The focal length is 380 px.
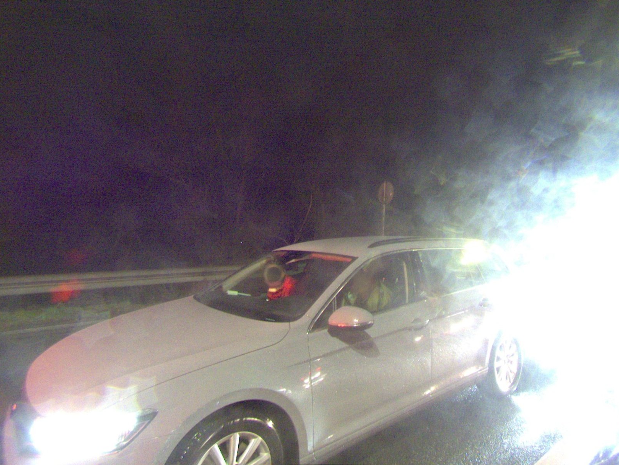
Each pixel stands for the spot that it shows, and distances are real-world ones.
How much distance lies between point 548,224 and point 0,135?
38167 mm

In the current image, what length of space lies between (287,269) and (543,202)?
32439 mm

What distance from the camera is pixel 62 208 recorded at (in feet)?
172

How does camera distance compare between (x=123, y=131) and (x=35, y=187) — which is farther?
(x=35, y=187)

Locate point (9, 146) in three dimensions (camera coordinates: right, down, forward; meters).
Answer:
(-16.40, -4.52, 21.82)

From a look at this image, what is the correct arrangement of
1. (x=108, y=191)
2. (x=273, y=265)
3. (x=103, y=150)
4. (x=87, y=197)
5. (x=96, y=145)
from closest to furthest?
(x=273, y=265) < (x=87, y=197) < (x=108, y=191) < (x=96, y=145) < (x=103, y=150)

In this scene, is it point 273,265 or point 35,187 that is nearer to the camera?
point 273,265

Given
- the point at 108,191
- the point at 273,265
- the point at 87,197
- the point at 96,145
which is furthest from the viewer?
the point at 96,145

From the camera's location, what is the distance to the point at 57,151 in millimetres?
13373

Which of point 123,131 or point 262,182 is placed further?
point 262,182

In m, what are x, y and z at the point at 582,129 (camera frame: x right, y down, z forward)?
(32.10, -11.62, 43.51)

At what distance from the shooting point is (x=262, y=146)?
665 inches

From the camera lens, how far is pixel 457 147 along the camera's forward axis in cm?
2544

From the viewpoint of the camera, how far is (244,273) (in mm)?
3565

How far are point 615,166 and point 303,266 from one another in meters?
42.0

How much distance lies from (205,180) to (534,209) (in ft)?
84.7

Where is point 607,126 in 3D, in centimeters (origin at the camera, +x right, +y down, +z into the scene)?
(3379, -1155, 4193)

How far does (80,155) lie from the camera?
1419cm

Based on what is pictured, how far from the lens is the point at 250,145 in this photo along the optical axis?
1682 cm

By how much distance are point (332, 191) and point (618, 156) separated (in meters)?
32.8

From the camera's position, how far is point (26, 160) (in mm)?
21547

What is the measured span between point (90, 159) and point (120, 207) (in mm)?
2338

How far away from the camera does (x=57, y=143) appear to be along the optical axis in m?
13.3
